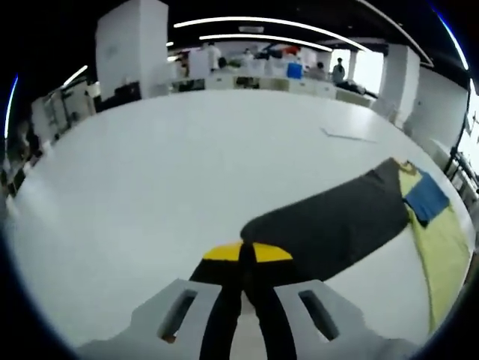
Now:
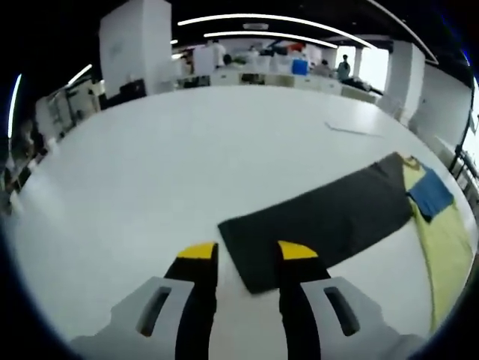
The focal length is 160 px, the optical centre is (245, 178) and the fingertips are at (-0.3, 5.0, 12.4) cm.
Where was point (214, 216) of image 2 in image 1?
[215, 222]
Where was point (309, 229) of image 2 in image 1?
[308, 238]
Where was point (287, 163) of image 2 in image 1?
[284, 170]
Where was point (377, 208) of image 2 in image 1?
[374, 216]
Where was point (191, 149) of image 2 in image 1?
[188, 155]
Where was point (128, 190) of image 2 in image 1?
[124, 195]
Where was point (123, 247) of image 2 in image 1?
[123, 252]
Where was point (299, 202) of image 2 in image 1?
[297, 208]
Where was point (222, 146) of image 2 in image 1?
[219, 153]
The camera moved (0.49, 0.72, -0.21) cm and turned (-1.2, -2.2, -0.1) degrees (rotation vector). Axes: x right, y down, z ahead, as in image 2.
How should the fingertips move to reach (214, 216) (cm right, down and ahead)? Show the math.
In image 1: (215, 222)
Lens distortion: small
Corrected for the turn = (215, 222) rotated by (1.2, 2.2, 0.1) degrees = (221, 218)
Disparity in x = 221 - 214 = 7 px, too small to triangulate
Depth by eye ≈ 19.3 cm
Right of the camera ≈ -3.9 cm
Down from the camera ≈ 4.7 cm
From the fingertips = (right, down, depth) - fingertips = (-3.9, 4.7, 19.3) - (-0.3, 5.0, 12.4) = (-3.6, -0.3, 6.9) cm
Is that point where the fingertips would close? no
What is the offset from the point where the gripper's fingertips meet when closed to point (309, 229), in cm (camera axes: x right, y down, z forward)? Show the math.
In image 1: (308, 238)
Lens distortion: too large to triangulate
Depth by eye ≈ 16.8 cm
Right of the camera ≈ 7.4 cm
Down from the camera ≈ 6.0 cm
From the fingertips = (right, down, depth) - fingertips = (7.4, 6.0, 16.8) - (-0.3, 5.0, 12.4) = (7.7, 1.0, 4.4) cm
Is that point where the fingertips would close? no
